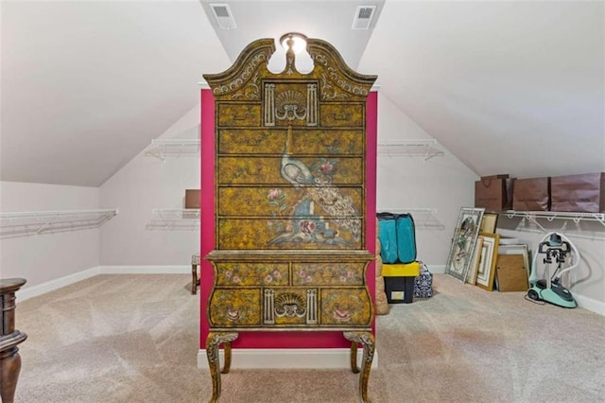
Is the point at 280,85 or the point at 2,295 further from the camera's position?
the point at 280,85

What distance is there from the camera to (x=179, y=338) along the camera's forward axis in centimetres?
259

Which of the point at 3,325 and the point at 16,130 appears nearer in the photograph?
the point at 3,325

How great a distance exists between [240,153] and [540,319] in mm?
3244

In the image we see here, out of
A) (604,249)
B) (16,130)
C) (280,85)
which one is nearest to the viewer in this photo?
(280,85)

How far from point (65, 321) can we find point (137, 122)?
225 cm

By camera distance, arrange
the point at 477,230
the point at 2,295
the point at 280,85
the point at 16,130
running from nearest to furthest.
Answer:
1. the point at 2,295
2. the point at 280,85
3. the point at 16,130
4. the point at 477,230

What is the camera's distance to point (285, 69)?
1.73m

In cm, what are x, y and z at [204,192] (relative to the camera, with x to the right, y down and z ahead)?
(-67, -6, 211)

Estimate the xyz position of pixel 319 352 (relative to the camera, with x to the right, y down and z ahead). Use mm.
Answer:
(123, 1058, 2168)

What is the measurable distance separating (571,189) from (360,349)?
2770mm

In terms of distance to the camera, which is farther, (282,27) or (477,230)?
(477,230)

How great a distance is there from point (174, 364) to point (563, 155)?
4.01m

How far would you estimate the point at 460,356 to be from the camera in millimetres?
2312

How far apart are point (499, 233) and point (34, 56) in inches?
220

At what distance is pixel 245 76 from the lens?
171 centimetres

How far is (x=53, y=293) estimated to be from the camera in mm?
3660

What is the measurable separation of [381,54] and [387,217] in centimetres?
181

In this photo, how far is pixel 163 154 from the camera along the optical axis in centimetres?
462

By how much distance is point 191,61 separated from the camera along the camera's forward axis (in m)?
3.17

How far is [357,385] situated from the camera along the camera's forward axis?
77.7 inches

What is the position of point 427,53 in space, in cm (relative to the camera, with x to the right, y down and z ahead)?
(116, -137, 285)

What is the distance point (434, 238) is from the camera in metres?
4.76
